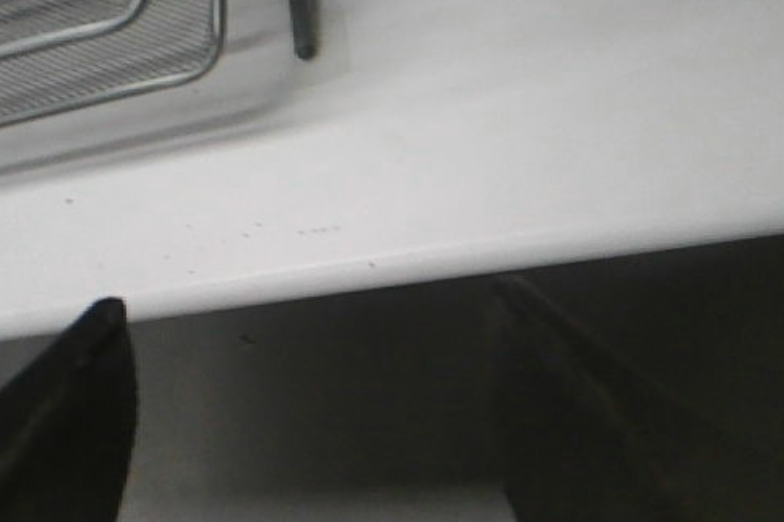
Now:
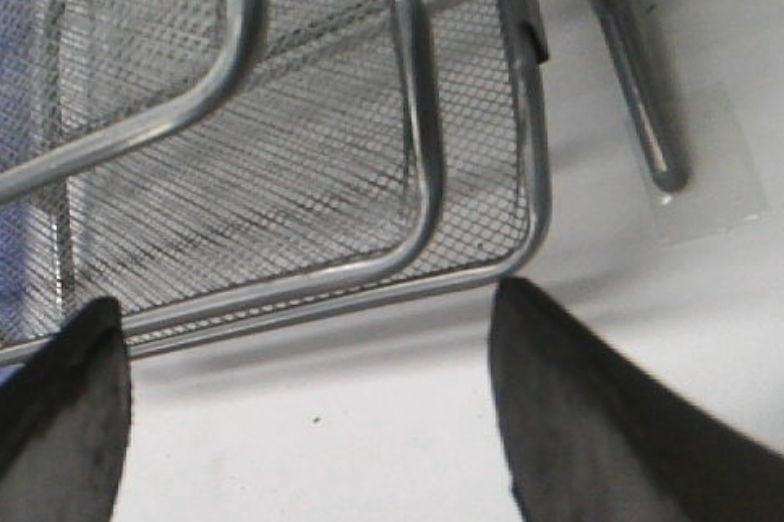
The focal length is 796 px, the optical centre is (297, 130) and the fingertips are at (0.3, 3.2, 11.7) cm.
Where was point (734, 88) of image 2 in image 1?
[347, 6]
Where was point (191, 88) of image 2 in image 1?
out of view
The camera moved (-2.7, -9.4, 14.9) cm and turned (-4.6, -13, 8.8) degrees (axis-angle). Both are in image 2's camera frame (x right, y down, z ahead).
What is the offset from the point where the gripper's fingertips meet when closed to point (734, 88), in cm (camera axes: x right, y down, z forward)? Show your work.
Same point in image 1: (347, 6)
Lens distortion: small
Corrected for the turn = (347, 6) rotated by (4.6, 13, -8.8) degrees = (510, -88)
Shift in x = 510 − 734 = -224 px
Pixels from centre = 510 − 297 = 213 px
Depth = (focal length × move right − pixels from centre × move ahead) / shift = (796 × (-2.7) − 213 × 14.9) / (-224) = (-2149.2 − 3173.7) / (-224) = -5322.9 / (-224) = 23.8 cm
Right of the camera ≈ 12.9 cm
Down from the camera ≈ -1.2 cm
Offset = (right, down, depth) − fingertips = (12.9, -1.2, 23.8) − (0.3, 3.2, 11.7) = (12.6, -4.4, 12.1) cm
Would the fingertips close on that exact spot? no
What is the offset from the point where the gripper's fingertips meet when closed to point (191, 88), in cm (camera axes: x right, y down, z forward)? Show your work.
Same point in image 1: out of view, so can't triangulate
Depth by eye ≈ 14.2 cm
Right of the camera = (x − centre x) × depth / focal length = (191 − 297) × 14.2 / 796 = -1.9 cm
Down from the camera = (y − centre y) × depth / focal length = (88 − 130) × 14.2 / 796 = -0.7 cm
Offset = (right, down, depth) − fingertips = (-1.9, -0.7, 14.2) − (0.3, 3.2, 11.7) = (-2.2, -3.9, 2.5) cm
Would the fingertips close on that exact spot? no
